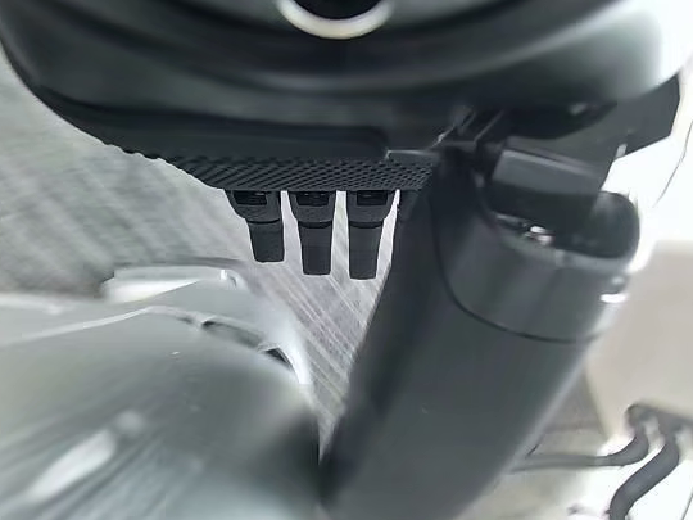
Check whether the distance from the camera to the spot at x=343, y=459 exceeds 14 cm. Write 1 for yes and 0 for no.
0
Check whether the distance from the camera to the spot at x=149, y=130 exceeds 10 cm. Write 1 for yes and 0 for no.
0
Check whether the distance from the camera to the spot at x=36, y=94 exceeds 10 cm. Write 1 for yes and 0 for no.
0
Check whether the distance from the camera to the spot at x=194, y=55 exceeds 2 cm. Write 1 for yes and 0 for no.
1
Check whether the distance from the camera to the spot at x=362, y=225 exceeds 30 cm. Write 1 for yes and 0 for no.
0
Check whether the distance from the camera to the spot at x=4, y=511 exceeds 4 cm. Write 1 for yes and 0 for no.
1
